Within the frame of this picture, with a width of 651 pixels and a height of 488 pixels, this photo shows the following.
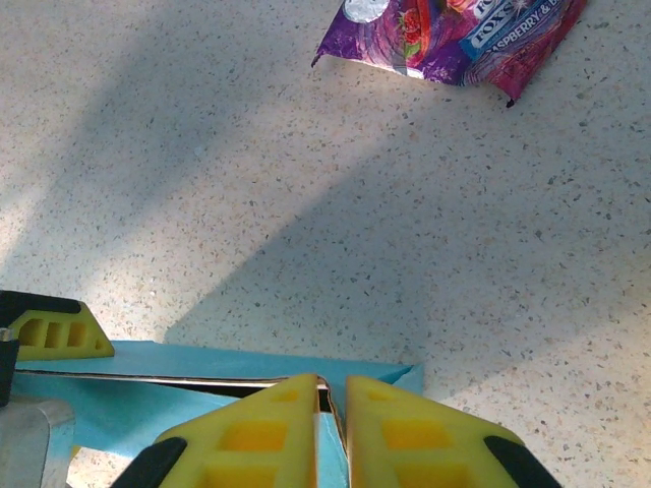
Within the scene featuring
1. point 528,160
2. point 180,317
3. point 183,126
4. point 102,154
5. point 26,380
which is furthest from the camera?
point 102,154

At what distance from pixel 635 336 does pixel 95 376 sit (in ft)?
0.80

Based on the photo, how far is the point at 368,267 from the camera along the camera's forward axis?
253mm

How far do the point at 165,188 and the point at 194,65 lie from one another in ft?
0.36

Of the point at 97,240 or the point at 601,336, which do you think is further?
the point at 97,240

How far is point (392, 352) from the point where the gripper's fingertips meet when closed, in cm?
15.3

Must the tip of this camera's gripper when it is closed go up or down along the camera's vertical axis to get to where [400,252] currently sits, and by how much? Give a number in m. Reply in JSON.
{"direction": "up", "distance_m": 0.032}

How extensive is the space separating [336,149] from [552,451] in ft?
0.71

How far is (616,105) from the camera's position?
219 millimetres

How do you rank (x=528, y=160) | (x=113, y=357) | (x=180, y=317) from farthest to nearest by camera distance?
(x=180, y=317) → (x=528, y=160) → (x=113, y=357)

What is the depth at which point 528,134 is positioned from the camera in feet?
0.76

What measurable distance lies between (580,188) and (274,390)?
0.21 meters

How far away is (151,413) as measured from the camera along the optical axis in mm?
128

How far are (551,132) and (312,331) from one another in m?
0.19

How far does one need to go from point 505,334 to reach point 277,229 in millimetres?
160

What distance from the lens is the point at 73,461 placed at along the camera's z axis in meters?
0.31

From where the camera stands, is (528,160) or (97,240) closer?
(528,160)

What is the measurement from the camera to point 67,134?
0.39 metres

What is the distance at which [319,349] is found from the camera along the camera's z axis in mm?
255

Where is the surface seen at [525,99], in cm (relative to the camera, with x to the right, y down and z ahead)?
(11.9, -9.0, 23.7)

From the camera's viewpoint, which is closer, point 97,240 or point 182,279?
point 182,279

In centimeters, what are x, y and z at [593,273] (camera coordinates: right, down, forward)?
(14.1, 1.4, 20.9)

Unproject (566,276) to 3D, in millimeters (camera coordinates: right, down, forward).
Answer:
(129, 15, 213)

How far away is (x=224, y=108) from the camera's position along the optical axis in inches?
12.59

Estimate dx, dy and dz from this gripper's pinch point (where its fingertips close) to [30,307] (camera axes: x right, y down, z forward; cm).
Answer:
(-11.5, -1.2, 5.8)

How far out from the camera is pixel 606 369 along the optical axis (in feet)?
0.65

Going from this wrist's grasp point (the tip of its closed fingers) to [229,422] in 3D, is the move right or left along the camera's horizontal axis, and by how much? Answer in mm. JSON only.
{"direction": "left", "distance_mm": 19}
